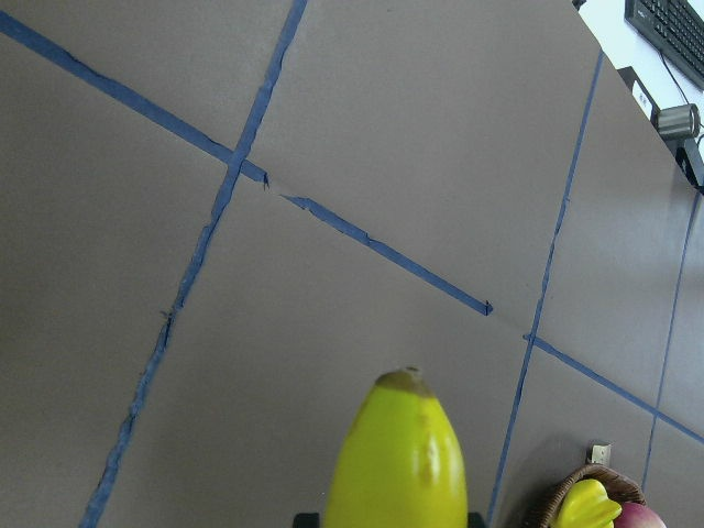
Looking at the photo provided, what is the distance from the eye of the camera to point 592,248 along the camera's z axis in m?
0.66

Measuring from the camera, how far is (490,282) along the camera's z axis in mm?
525

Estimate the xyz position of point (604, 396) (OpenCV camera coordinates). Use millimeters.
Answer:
(343, 176, 695)

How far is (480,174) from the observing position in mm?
511

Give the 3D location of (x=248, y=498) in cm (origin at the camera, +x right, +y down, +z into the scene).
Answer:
(-7.2, 16.1, 35.5)

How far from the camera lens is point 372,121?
0.42 m

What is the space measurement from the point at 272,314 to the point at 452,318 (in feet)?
0.65

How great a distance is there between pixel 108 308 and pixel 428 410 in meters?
0.22

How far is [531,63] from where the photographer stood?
564mm

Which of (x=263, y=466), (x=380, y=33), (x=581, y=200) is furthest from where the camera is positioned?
(x=581, y=200)

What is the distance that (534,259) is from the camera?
0.58 metres

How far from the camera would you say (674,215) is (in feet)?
2.78

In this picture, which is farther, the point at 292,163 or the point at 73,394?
the point at 292,163

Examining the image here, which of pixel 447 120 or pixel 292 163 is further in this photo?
pixel 447 120

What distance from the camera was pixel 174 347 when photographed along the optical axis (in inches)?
12.54

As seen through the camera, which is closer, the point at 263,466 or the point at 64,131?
the point at 64,131

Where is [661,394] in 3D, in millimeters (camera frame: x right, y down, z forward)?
(501, 207, 826)

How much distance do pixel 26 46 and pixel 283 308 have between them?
0.21 meters

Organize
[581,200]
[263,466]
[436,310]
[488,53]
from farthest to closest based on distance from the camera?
[581,200]
[488,53]
[436,310]
[263,466]

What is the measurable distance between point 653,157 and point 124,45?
2.534 ft

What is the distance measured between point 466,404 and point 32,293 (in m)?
0.39

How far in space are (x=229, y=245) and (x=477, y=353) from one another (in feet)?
0.95

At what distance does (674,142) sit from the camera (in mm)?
903
